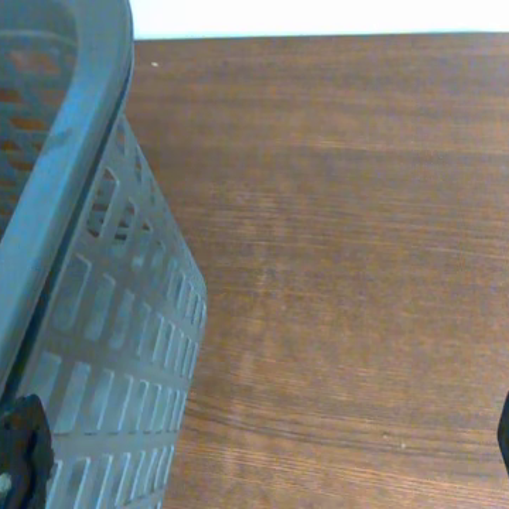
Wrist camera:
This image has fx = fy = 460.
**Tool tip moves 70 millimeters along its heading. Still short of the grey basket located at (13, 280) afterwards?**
No.

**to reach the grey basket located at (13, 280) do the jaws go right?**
No.

